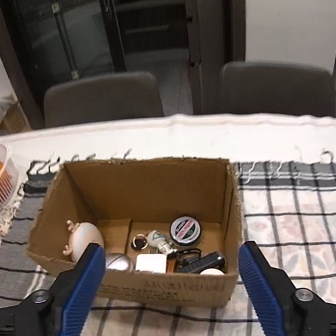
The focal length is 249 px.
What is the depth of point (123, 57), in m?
1.397
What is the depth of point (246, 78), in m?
0.625
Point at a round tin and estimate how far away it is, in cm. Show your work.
Location: (186, 228)
Edges: (169, 231), (201, 231)
Apparent size = 201 − 169 = 32 px
Physical size ≈ 4.8 cm
Depth = focal length × physical size ÷ apparent size = 249 × 4.8 ÷ 32 = 37.4 cm
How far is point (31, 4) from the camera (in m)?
1.094
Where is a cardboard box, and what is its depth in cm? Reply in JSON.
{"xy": [167, 285], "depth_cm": 23.3}
